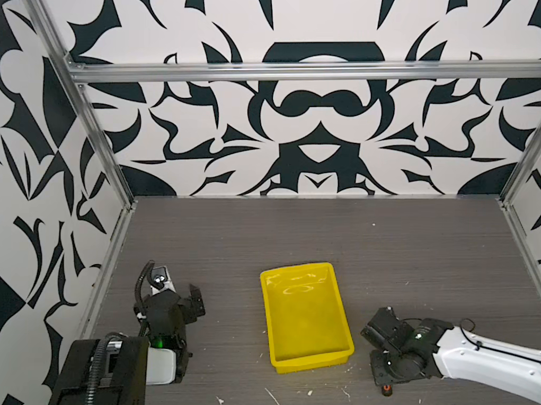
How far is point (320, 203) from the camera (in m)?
1.253
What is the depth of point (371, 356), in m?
0.783
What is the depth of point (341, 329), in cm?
89.2
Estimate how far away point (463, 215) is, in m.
1.248
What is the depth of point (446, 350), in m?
0.580
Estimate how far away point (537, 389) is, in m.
0.485
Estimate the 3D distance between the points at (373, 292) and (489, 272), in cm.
32.2
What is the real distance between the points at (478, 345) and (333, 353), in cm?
35.5
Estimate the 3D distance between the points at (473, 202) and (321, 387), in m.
0.753
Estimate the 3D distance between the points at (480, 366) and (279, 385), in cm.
47.1
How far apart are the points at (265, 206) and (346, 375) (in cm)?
59.2
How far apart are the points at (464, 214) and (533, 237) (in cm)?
20.2
